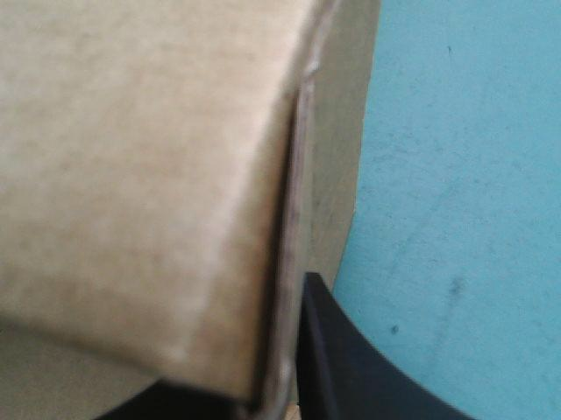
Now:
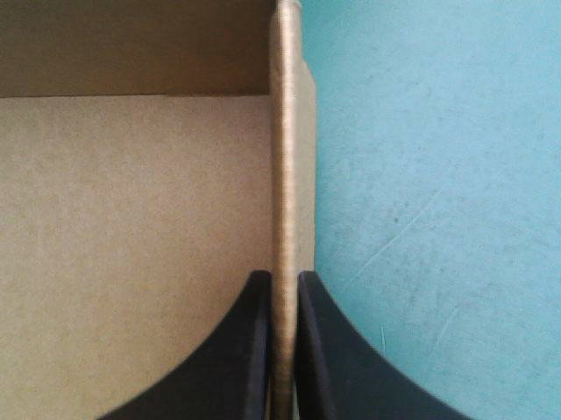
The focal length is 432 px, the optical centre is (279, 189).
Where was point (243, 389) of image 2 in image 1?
on the gripper
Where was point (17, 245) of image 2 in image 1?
out of view
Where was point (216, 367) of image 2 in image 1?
on the gripper
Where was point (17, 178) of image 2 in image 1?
out of view
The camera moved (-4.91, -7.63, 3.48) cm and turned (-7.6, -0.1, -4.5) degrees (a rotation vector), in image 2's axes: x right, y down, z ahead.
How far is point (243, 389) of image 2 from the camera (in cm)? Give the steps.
Same point in image 1: it moves with the camera, so can't triangulate
Depth by eye: about 6.6 cm
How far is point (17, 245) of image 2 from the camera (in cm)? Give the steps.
Same point in image 1: out of view, so can't triangulate
Depth by eye: about 22.5 cm
